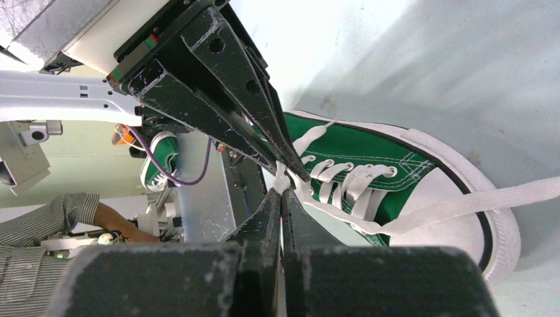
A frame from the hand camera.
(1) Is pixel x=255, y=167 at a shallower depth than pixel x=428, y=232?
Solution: no
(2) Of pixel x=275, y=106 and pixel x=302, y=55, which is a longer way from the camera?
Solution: pixel x=302, y=55
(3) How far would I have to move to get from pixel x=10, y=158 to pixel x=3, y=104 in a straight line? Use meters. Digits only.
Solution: 0.384
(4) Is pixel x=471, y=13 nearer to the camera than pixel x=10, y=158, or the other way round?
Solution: pixel x=471, y=13
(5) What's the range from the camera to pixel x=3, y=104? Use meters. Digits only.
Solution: 0.329
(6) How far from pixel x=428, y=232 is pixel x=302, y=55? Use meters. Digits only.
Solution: 0.241
